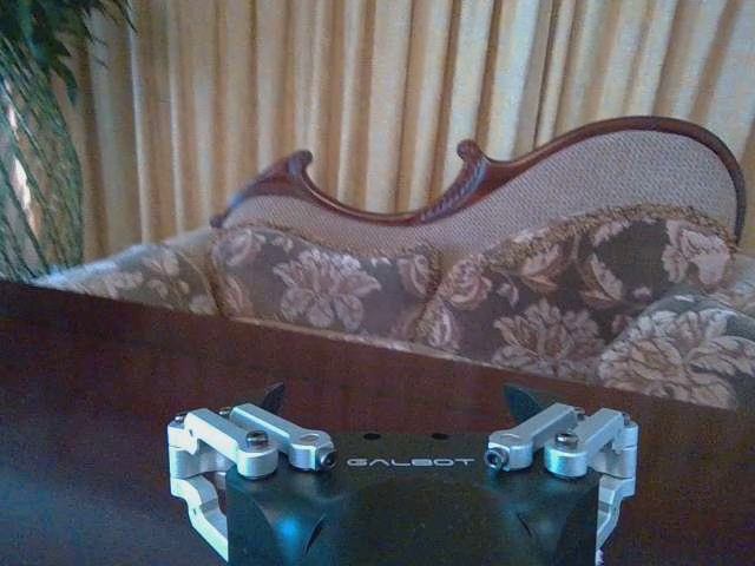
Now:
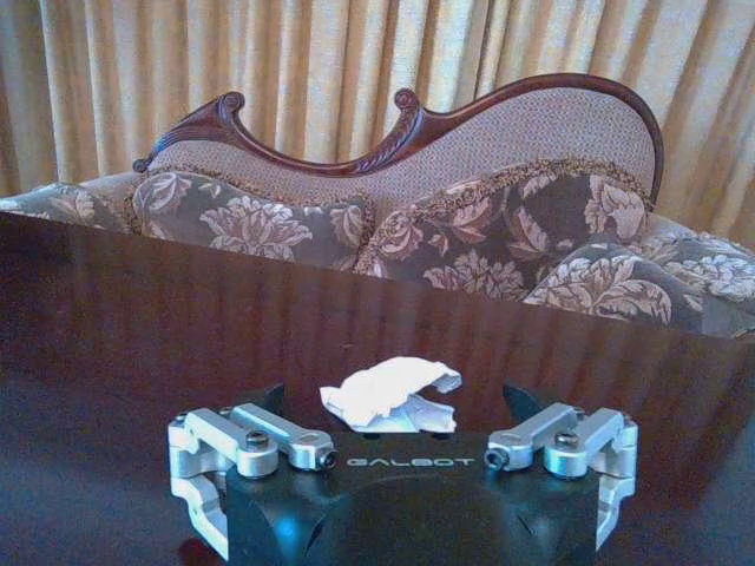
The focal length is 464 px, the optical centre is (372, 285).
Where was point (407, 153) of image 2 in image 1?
[471, 202]
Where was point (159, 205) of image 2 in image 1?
[236, 260]
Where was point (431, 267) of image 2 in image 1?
[500, 316]
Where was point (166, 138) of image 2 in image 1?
[240, 195]
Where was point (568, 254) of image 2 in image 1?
[648, 304]
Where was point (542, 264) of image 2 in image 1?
[618, 313]
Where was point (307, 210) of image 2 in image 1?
[374, 261]
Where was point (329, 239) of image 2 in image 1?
[397, 290]
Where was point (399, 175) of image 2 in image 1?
[463, 223]
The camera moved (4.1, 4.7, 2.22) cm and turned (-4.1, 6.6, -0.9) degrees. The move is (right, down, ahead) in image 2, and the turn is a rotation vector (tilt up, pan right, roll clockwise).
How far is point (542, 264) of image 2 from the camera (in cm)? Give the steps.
In image 1: (618, 313)
Lens distortion: small
With the camera's turn undone = (618, 313) rotated by (4.1, -6.6, 0.9) degrees = (553, 282)
Parallax in y = 282 − 264 = 18 px
Pixels from centre = 282 − 285 = -3 px
Depth = (focal length × move down − pixels from centre × move ahead) / parallax = (464 × 4.7 − (-3) × 2.22) / 18 = (2180.8 − (-6.66)) / 18 = 2187.46 / 18 = 121.5 cm
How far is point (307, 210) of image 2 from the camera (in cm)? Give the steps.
In image 1: (374, 261)
Lens distortion: small
With the camera's turn undone = (374, 261) rotated by (4.1, -6.6, 0.9) degrees = (321, 227)
Parallax in y = 227 − 210 = 17 px
Pixels from centre = 227 − 285 = -58 px
Depth = (focal length × move down − pixels from centre × move ahead) / parallax = (464 × 4.7 − (-58) × 2.22) / 17 = (2180.8 − (-128.76)) / 17 = 2309.56 / 17 = 135.9 cm
